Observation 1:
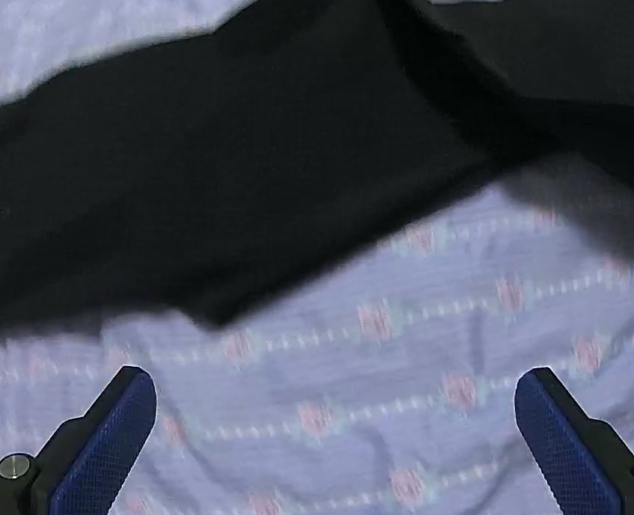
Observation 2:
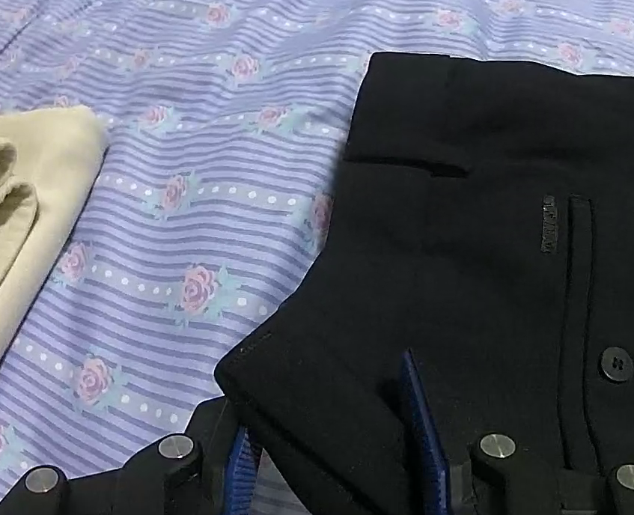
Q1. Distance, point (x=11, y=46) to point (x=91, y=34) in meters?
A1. 0.096

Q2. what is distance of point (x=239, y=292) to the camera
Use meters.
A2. 0.187

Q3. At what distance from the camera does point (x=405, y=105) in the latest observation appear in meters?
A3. 0.190

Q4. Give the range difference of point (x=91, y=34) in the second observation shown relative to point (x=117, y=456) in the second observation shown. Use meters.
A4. 0.151

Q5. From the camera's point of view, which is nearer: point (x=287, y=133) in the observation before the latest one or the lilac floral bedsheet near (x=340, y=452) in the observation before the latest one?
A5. lilac floral bedsheet near (x=340, y=452) in the observation before the latest one

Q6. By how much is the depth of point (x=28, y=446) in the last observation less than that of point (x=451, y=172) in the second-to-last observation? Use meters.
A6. 0.142

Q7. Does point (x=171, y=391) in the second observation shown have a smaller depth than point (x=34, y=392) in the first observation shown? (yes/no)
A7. yes

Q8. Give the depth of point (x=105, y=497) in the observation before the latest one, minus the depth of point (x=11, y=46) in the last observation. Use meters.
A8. -0.241

